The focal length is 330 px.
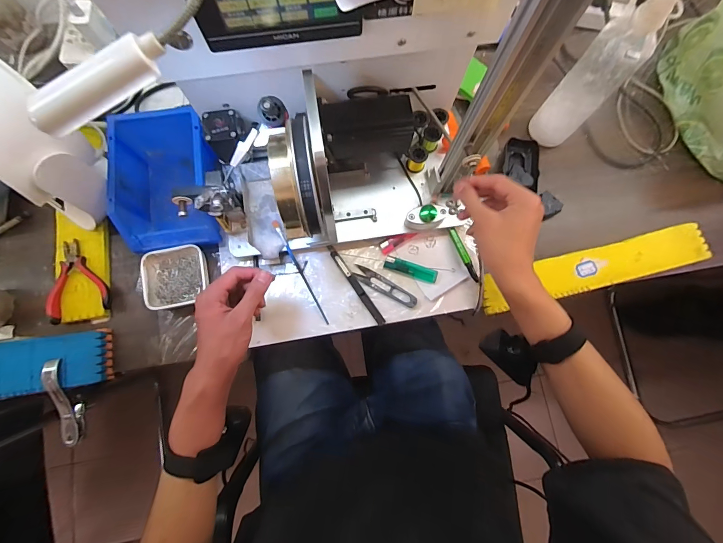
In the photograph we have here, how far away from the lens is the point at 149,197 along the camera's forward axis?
517 millimetres

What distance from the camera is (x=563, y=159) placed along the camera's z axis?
0.55 metres

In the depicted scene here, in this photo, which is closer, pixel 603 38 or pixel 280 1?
pixel 280 1

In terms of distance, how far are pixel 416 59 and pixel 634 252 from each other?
1.375 ft

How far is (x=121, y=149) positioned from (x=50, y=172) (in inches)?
3.77

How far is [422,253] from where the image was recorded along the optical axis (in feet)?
1.67

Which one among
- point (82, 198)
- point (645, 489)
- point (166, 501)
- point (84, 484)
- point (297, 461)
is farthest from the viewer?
point (84, 484)

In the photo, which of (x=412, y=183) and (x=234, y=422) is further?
(x=412, y=183)

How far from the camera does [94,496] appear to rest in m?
1.13

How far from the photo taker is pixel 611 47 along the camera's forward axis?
1.240 feet

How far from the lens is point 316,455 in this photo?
0.52m

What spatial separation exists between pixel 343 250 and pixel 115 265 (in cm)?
34.3

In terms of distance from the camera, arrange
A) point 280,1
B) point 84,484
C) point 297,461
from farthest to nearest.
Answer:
point 84,484 > point 297,461 > point 280,1

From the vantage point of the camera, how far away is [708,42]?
485 millimetres

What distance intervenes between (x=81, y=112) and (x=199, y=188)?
0.619 feet

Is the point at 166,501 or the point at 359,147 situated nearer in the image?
the point at 166,501

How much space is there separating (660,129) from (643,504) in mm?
551

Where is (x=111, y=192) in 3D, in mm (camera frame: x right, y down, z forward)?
(-326, -104, 437)

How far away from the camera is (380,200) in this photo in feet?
1.64

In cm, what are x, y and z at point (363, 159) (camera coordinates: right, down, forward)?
(0.3, -17.0, 50.5)

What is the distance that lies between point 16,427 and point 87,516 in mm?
746

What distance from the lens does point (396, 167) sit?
20.12 inches

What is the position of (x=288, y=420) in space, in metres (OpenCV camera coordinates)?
(-0.118, 0.240, 0.542)
